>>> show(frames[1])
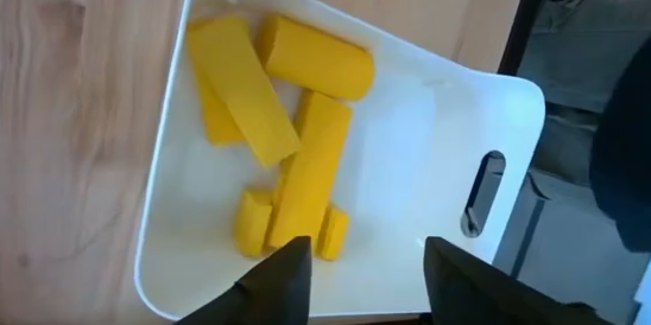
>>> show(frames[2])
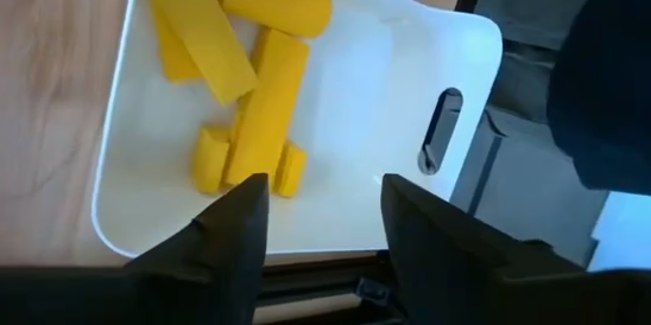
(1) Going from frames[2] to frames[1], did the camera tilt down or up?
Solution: up
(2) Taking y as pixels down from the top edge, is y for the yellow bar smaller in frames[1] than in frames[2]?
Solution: no
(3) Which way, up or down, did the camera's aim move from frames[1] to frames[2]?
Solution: down
